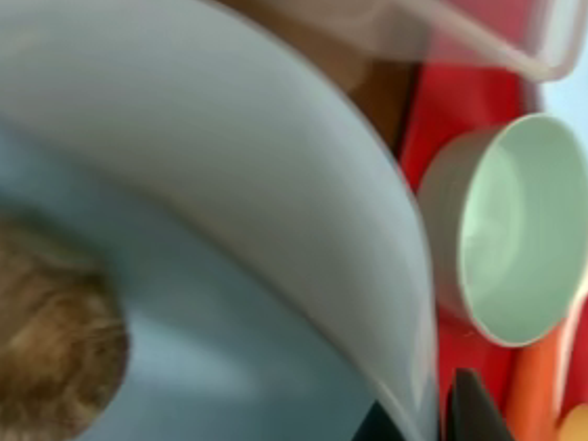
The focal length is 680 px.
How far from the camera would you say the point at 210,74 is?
0.087m

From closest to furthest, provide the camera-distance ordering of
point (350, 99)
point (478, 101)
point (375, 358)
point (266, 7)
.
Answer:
1. point (375, 358)
2. point (266, 7)
3. point (350, 99)
4. point (478, 101)

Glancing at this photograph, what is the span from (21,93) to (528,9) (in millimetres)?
227

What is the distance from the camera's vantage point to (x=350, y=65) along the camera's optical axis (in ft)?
1.012

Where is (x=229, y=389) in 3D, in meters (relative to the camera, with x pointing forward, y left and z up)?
(0.139, 0.011, -0.032)

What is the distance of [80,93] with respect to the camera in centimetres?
8.2

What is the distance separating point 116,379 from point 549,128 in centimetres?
28.1

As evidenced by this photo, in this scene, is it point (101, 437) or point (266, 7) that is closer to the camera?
point (101, 437)

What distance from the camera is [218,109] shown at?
8.4cm

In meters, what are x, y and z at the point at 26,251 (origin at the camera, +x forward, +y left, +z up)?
(0.129, 0.044, -0.005)

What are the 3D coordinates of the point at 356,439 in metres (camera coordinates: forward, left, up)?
(0.074, -0.007, -0.023)

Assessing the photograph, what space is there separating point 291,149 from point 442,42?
17.6 cm

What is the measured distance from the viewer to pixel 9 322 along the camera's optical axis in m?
0.128

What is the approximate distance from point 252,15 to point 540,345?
0.270 m

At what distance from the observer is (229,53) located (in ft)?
0.294

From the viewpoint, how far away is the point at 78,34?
3.41 inches

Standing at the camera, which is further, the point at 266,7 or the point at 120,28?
the point at 266,7

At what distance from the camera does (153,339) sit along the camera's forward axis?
139 mm

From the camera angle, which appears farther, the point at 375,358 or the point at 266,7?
the point at 266,7

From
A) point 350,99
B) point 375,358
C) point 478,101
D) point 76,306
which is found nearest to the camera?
point 375,358

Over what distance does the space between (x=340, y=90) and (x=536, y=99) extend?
0.137m

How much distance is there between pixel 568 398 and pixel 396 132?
0.258m

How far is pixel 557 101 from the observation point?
40.4 cm
